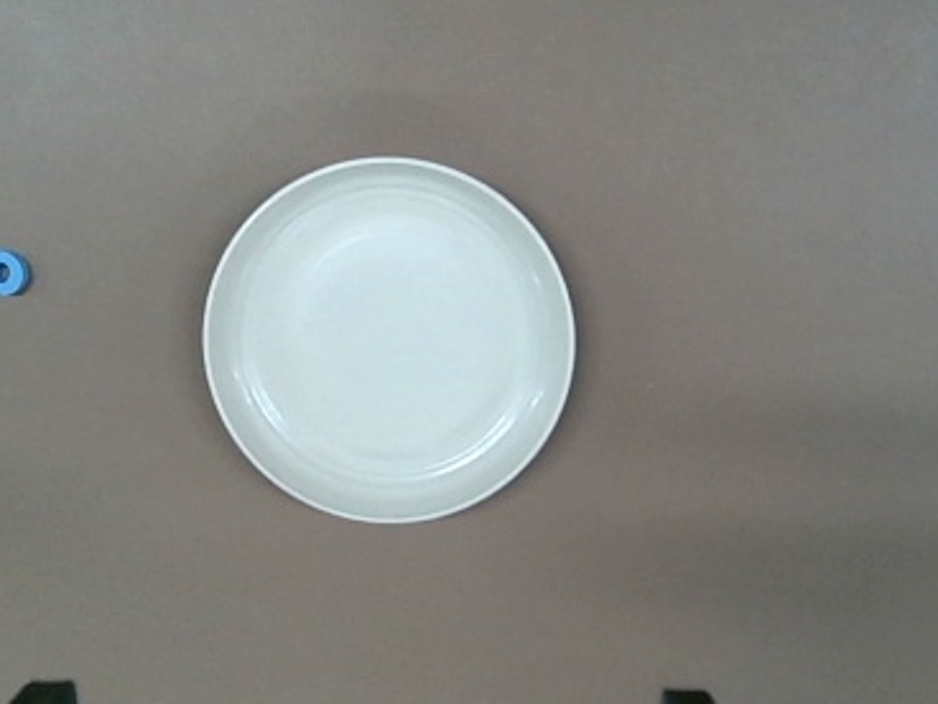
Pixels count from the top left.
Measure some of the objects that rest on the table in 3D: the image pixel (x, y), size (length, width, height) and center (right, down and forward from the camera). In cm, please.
white plate: [388, 340]; [19.4, 19.4, 1.9]; [-4.3, -0.5, 54.1] cm

